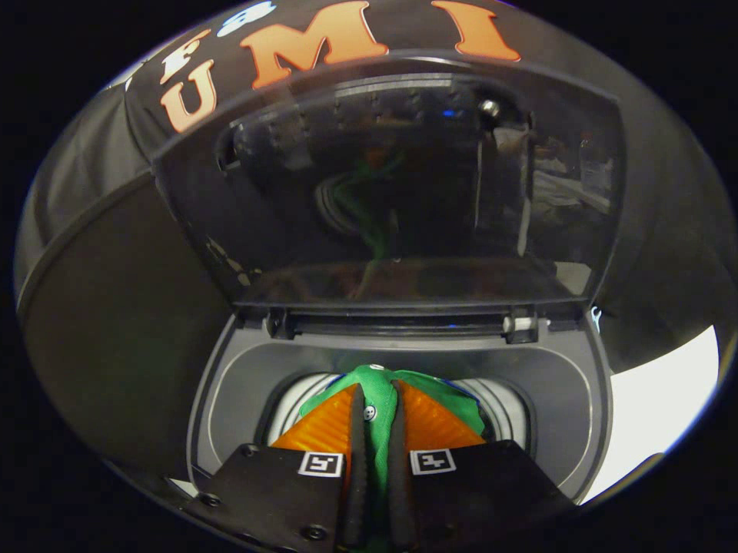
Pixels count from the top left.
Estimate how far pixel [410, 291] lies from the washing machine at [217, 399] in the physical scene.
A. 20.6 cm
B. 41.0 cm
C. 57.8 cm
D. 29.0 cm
A
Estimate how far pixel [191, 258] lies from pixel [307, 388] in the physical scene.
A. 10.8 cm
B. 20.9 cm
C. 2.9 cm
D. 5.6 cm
B
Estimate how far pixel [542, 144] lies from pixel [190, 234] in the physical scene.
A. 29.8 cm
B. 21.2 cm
A
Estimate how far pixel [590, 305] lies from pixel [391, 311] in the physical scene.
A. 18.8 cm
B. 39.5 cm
A
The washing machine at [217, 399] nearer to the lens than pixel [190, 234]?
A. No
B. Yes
B
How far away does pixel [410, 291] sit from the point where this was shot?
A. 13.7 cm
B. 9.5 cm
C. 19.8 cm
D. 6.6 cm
C
